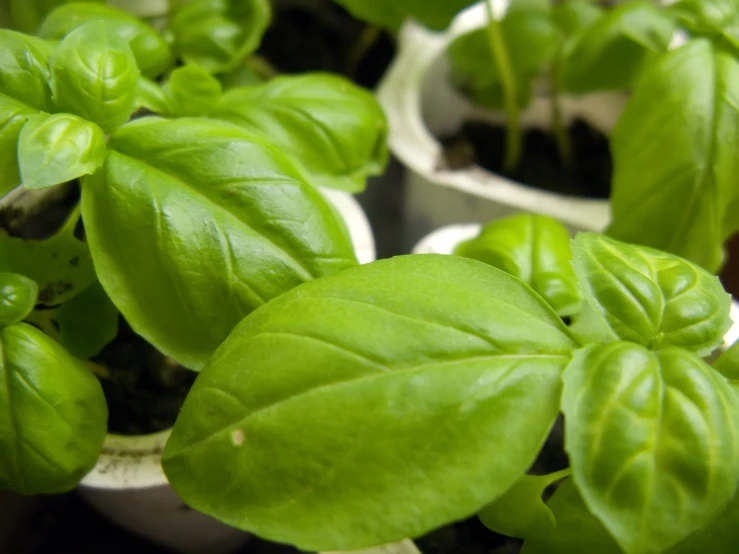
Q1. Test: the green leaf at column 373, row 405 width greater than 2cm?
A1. yes

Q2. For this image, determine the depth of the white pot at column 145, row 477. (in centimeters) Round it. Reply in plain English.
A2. About 17cm from the camera.

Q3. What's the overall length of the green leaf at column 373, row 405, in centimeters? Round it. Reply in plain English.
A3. Best guess, 6cm.

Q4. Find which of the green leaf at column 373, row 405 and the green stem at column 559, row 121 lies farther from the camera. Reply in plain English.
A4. It's the green stem.

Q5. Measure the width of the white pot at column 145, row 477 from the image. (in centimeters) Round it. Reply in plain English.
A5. Probably around 7cm.

